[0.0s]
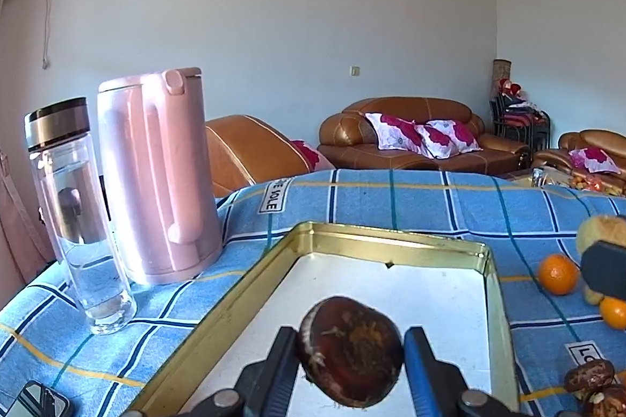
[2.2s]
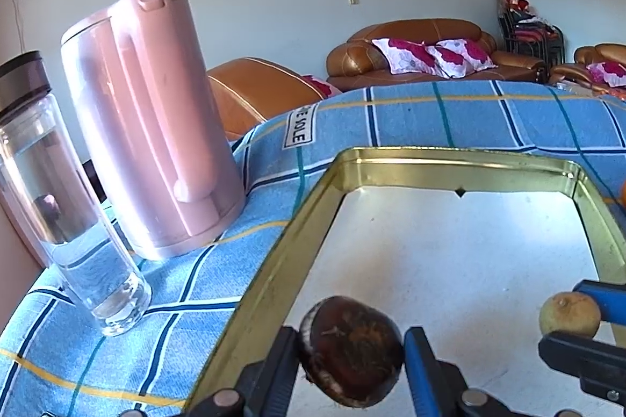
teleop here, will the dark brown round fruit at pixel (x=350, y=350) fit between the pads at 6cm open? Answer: Yes
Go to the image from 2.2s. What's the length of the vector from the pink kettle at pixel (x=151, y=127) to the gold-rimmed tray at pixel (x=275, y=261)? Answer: About 14.6cm apart.
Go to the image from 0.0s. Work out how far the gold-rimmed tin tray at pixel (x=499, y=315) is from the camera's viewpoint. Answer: Its depth is about 22.0cm.
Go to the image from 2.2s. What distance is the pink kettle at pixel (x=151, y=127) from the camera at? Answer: Approximately 19.6cm.
